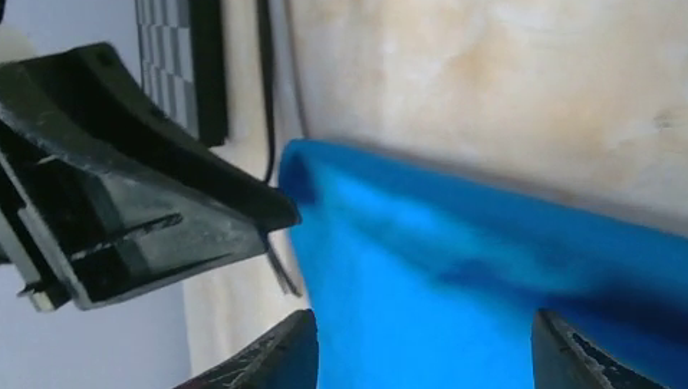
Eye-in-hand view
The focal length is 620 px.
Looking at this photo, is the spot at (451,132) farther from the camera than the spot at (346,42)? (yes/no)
No.
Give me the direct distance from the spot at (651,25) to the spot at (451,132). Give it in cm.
About 8.1 cm.
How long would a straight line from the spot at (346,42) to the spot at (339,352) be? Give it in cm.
About 14.4 cm.
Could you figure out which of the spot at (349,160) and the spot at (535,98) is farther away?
The spot at (349,160).
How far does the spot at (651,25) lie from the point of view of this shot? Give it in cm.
About 12.2 cm.
